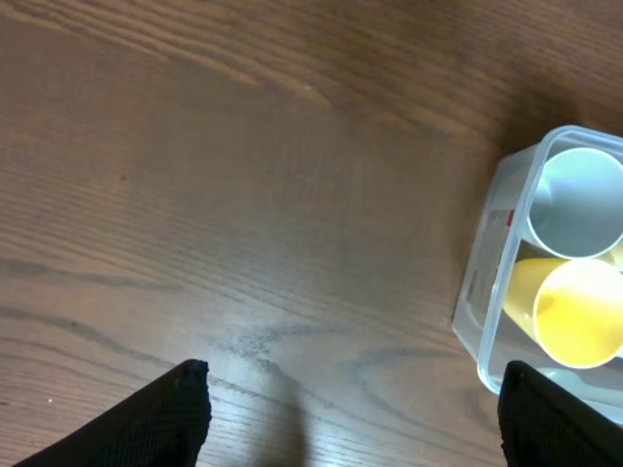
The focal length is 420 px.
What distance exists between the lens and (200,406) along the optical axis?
9.8cm

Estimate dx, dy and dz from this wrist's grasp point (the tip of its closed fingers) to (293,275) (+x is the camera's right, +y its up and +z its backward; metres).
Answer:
(-0.022, -0.002, -0.270)

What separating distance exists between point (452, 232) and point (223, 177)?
20.1 centimetres

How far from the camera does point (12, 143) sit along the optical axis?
14.20 inches

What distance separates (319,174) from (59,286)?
0.778 feet

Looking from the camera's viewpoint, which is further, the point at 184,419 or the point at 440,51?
the point at 440,51

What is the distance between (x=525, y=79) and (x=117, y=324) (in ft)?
1.337

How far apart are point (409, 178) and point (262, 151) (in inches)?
4.97

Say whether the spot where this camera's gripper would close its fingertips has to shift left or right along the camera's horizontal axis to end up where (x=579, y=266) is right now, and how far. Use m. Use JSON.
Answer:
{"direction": "right", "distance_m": 0.177}

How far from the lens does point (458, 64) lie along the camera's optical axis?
0.349 metres

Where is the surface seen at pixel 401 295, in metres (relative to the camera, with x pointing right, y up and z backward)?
(0.080, -0.054, -0.365)

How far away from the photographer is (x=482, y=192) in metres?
0.357

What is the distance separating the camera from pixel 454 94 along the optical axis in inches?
13.80

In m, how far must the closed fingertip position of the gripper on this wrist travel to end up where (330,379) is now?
0.293

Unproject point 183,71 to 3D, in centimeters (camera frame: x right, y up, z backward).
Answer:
(-10.4, 13.2, -35.4)

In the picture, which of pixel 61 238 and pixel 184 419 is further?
pixel 61 238

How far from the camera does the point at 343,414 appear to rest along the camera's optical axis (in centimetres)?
37.4

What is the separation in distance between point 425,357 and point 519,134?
0.214m

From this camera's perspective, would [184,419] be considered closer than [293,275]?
Yes

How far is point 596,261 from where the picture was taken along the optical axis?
0.271 m

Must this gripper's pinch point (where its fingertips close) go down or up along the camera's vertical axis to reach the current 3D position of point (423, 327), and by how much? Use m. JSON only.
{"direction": "down", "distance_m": 0.050}

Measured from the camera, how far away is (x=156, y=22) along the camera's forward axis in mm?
351

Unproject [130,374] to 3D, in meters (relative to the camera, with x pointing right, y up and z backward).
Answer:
(-0.154, -0.121, -0.374)

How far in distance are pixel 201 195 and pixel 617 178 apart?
1.026 ft

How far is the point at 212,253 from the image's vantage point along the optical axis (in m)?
0.365
